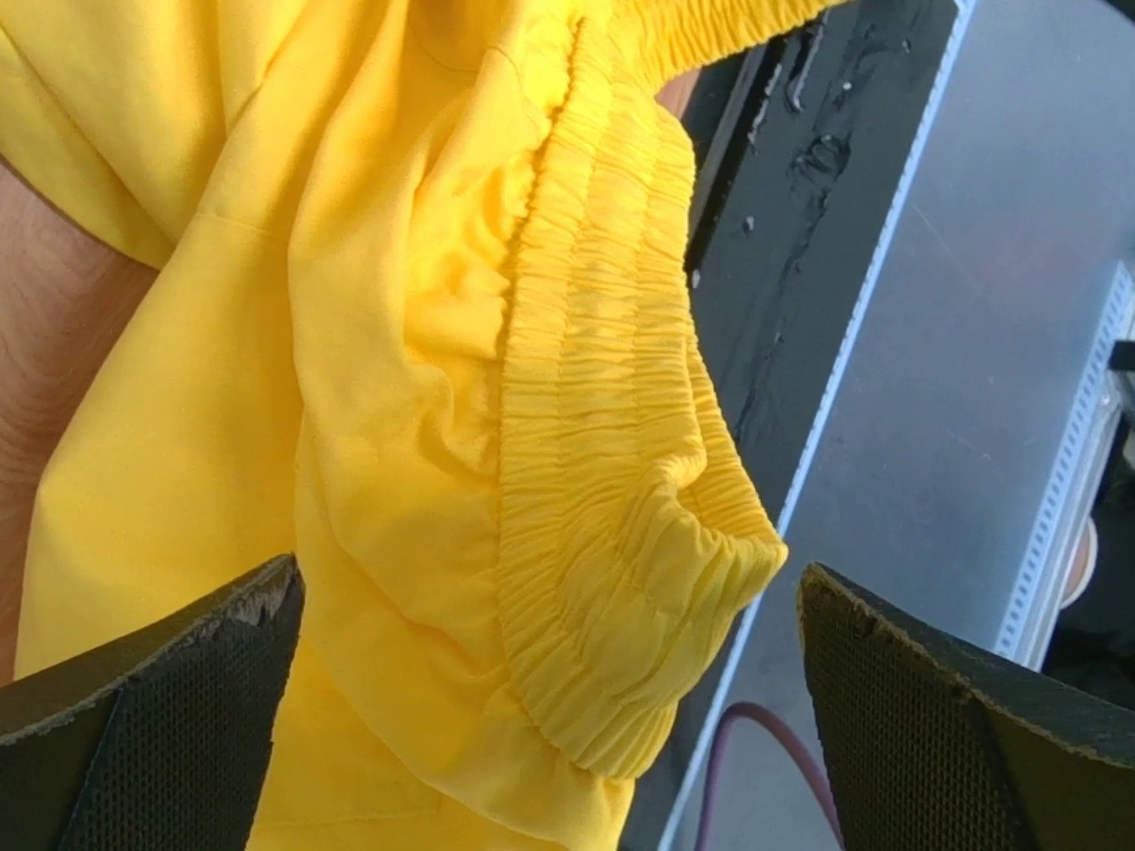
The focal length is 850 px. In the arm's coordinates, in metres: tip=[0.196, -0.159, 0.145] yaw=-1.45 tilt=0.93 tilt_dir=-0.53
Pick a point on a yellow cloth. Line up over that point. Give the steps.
Yellow cloth: at (399, 401)
Spot straight below the gripper: (441, 545)
Gap right in the picture: about -0.001 m
Gap up in the picture: about 0.029 m
Picture right, in the arm's axes = (cos(yaw), sin(yaw)) = (cos(-1.45), sin(-1.45)) = (0.121, -0.993)
Picture up, in the arm's axes = (-sin(yaw), cos(yaw)) = (0.993, 0.121)
Move = gap right * picture right + gap up * picture up = -0.001 * (0.121, -0.993) + 0.029 * (0.993, 0.121) = (0.029, 0.005) m
Target = tip + move = (0.196, -0.159) + (0.029, 0.005) = (0.225, -0.154) m
Distance to move = sqrt(0.029^2 + 0.005^2) = 0.029 m
Lined up already (within 0.02 m)? 0.029 >= 0.02, so no
